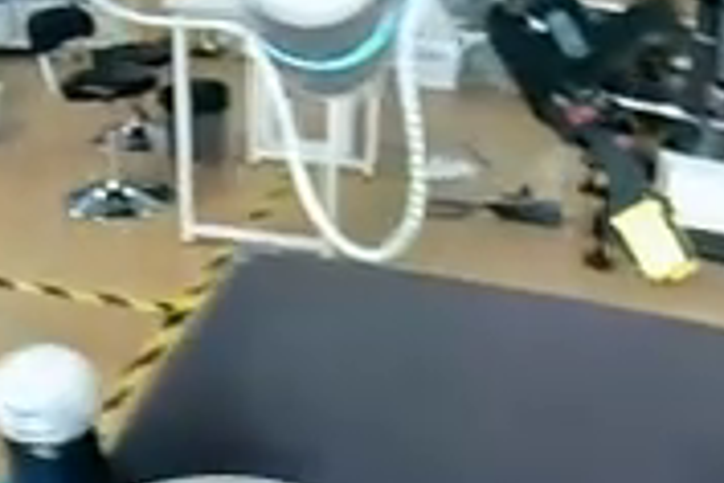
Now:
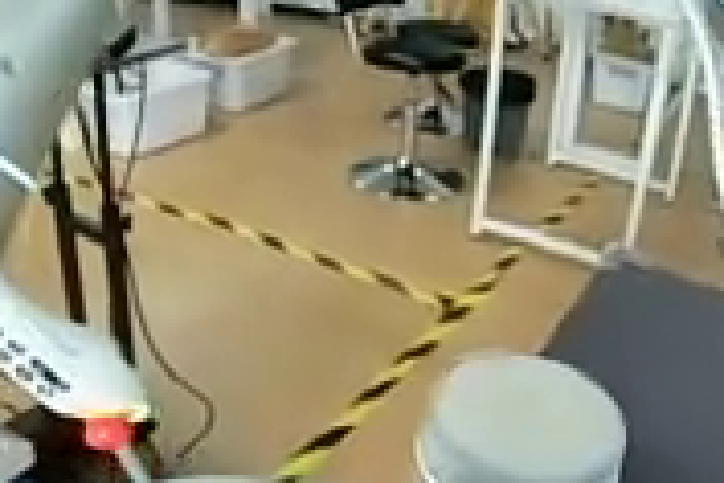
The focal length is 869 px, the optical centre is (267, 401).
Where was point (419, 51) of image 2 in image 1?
[111, 79]
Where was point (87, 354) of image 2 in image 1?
out of view
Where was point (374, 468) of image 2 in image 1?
hidden
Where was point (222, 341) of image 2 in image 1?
out of view
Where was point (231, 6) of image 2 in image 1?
out of view
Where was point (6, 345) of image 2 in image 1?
out of view
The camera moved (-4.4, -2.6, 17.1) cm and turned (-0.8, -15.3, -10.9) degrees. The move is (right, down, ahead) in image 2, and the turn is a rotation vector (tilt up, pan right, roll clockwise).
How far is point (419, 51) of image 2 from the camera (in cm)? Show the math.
In image 1: (111, 79)
Lens distortion: too large to triangulate
Depth ≈ 237.6 cm
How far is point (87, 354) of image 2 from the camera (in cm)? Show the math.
In image 1: out of view, so can't triangulate
Depth ≈ 48.7 cm
